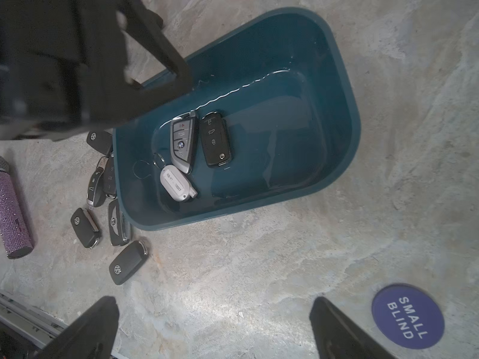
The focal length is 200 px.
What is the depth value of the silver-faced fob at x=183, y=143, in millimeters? 273 millimeters.
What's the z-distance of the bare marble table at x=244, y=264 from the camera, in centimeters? 23.8 centimeters.
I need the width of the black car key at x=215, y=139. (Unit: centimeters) 3.4 centimeters.
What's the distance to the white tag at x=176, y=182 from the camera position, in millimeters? 270 millimeters.
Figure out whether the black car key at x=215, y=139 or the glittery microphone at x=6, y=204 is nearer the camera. The black car key.
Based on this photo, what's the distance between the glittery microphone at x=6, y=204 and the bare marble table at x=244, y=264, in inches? 19.6 inches.
